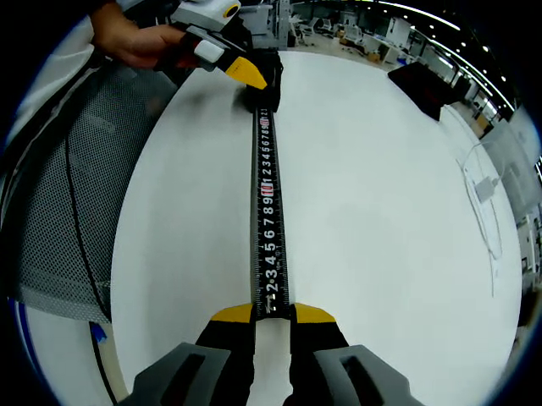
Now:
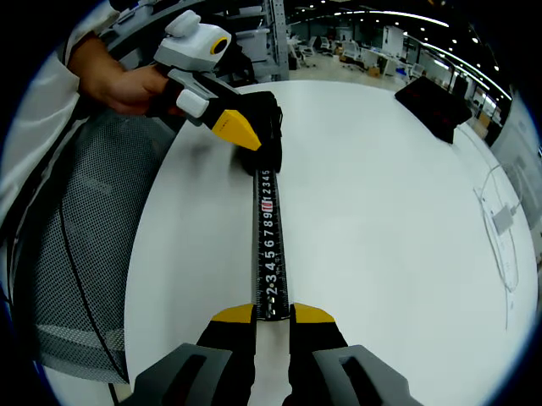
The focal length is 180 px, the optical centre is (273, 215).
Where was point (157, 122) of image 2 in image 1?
[162, 77]
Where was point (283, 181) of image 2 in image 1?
[279, 122]
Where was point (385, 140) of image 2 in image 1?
[374, 106]
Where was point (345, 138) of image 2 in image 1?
[336, 98]
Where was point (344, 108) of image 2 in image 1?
[338, 77]
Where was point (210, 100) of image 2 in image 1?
[225, 49]
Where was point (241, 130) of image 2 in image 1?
[251, 72]
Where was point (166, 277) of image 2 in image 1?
[163, 199]
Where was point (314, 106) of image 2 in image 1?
[310, 72]
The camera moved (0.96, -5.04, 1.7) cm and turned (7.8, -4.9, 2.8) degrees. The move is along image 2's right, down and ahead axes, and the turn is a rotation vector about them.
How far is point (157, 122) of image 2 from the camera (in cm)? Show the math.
Same point in image 1: (162, 77)
Lens distortion: too large to triangulate
Depth by eye ≈ 27.1 cm
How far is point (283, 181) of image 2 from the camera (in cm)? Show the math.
Same point in image 1: (279, 122)
Lens distortion: too large to triangulate
Depth by eye ≈ 19.8 cm
